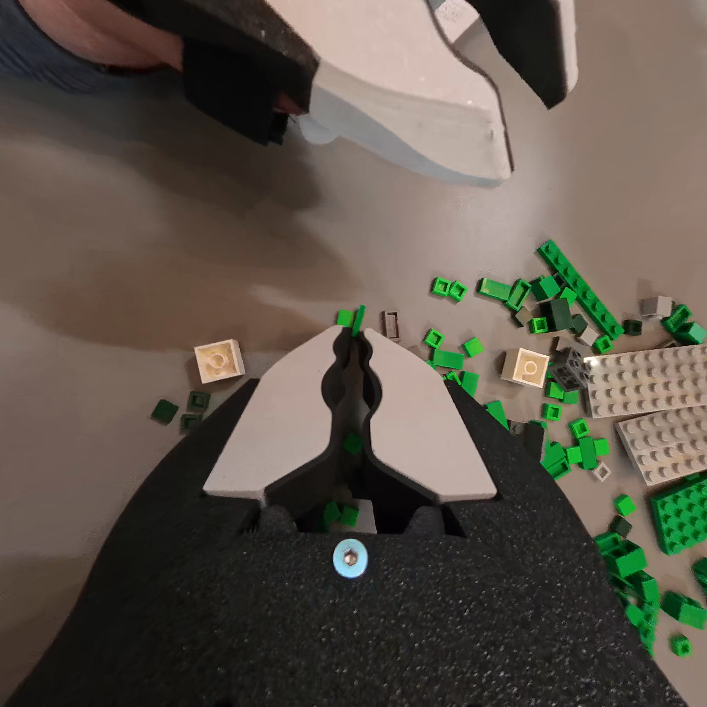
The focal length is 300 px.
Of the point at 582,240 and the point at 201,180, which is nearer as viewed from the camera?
the point at 201,180

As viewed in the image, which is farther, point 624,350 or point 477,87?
point 624,350

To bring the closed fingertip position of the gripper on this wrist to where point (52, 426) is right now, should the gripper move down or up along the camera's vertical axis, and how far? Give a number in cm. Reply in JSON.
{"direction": "down", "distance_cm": 4.1}

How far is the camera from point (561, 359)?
0.505 feet

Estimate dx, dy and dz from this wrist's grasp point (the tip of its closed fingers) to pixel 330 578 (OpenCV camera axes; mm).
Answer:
(-4, 45, -96)

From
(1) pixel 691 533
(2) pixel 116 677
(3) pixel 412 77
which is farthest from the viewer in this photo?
(1) pixel 691 533

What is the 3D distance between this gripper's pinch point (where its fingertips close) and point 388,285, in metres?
0.030

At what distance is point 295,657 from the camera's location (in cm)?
4.0

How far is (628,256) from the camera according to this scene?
0.540 ft

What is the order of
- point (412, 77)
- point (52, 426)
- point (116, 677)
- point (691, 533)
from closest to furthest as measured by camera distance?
point (116, 677) < point (412, 77) < point (52, 426) < point (691, 533)

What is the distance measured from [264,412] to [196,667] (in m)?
0.050

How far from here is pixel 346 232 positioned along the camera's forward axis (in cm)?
14.7

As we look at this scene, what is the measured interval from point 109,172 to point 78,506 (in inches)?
5.88

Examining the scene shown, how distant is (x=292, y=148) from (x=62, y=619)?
0.234 m

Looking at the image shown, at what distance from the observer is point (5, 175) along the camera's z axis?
0.131 meters

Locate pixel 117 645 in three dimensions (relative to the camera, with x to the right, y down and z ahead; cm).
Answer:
(-3.2, 4.0, 4.0)

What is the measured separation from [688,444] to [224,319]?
0.243 m

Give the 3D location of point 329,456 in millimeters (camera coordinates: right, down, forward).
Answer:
(-6, 25, 71)

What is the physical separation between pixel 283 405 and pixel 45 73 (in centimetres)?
16.9

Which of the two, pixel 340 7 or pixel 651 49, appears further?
pixel 651 49

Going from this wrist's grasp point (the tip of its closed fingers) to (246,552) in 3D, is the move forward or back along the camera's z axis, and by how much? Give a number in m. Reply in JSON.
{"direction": "back", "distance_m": 0.093}

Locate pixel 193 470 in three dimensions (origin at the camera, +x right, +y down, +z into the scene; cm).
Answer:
(-3.6, 2.6, 6.7)

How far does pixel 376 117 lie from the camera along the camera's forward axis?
0.066 m

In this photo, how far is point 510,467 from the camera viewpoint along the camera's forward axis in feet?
0.226

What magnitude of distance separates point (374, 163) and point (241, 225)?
74mm

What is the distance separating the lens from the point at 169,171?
0.455ft

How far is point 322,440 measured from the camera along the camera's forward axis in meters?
0.074
